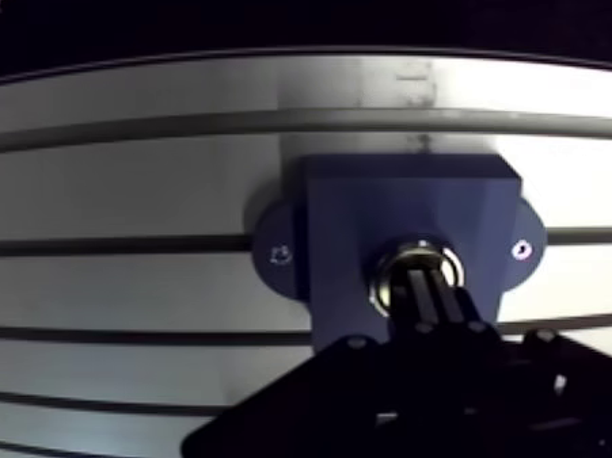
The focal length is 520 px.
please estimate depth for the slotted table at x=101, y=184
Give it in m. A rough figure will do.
That's 0.20 m.
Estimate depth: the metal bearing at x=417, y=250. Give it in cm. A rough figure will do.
That's 17 cm.
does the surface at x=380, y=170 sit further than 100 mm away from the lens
Yes.
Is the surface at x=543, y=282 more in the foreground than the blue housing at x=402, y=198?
No.
